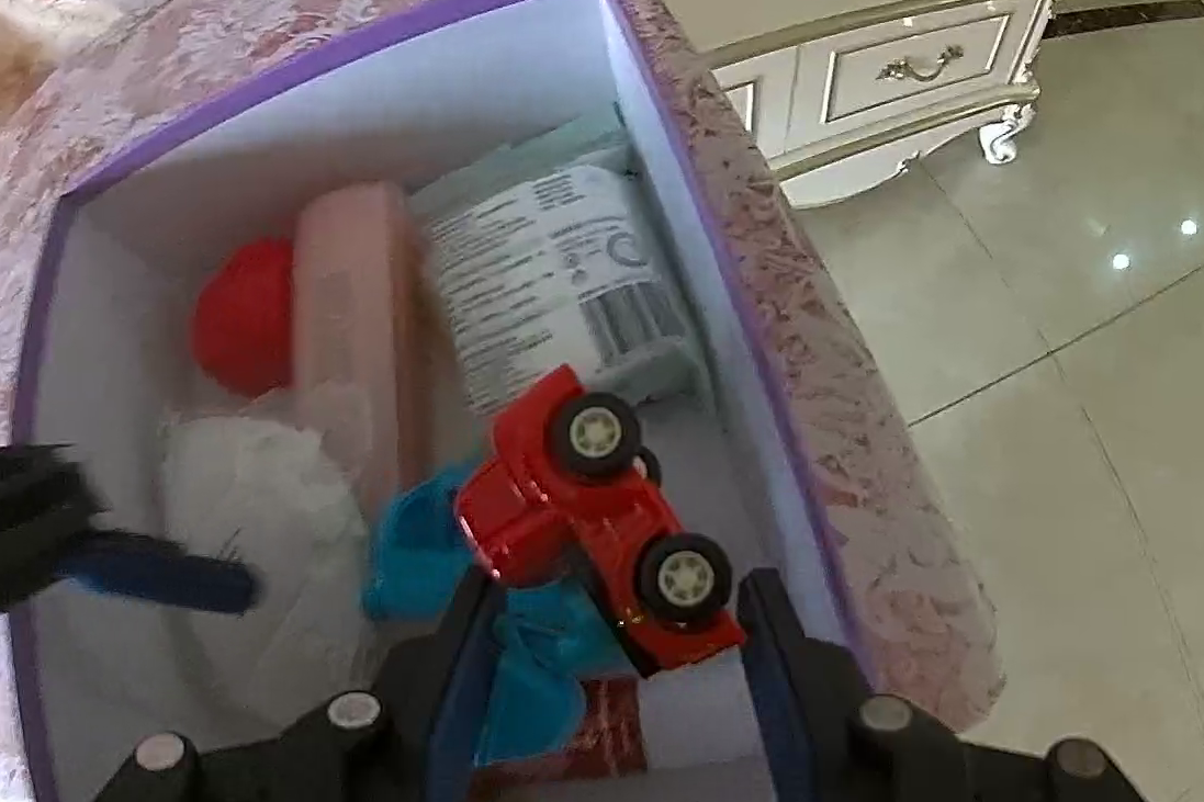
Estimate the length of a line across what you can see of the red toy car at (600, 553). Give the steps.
True span ≈ 4.7 cm
Edges: (506, 408), (673, 666)
Apparent span = √((673 - 506)² + (666 - 408)²) = 307 px
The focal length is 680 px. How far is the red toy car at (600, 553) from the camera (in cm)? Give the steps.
Distance from the camera = focal length · true span / apparent span = 680 · 4.7 / 307 = 10.4 cm
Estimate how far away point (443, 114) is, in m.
0.244
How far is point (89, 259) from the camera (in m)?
0.219
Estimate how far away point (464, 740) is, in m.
0.084
